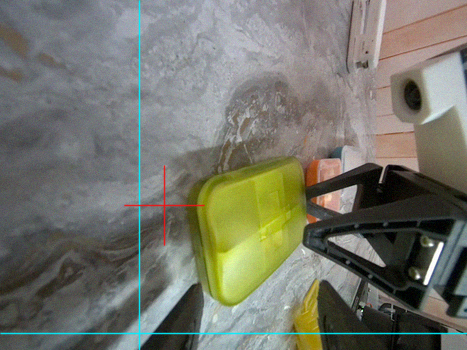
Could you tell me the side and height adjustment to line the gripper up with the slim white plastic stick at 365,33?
14.8 cm right and 13.4 cm up.
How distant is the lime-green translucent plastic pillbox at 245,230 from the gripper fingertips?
It's 2.9 cm.
